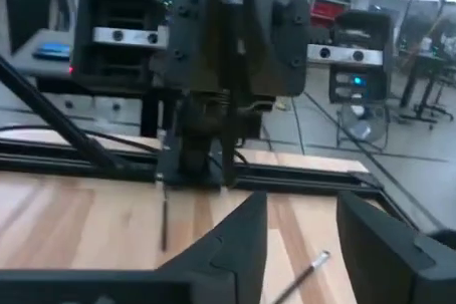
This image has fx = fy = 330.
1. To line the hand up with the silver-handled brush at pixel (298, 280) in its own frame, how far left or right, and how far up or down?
2.4 cm to the right; 24.7 cm down
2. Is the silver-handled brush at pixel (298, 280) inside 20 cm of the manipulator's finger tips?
No
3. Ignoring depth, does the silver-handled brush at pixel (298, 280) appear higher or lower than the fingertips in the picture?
Lower
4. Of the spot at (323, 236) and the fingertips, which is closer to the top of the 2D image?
The fingertips
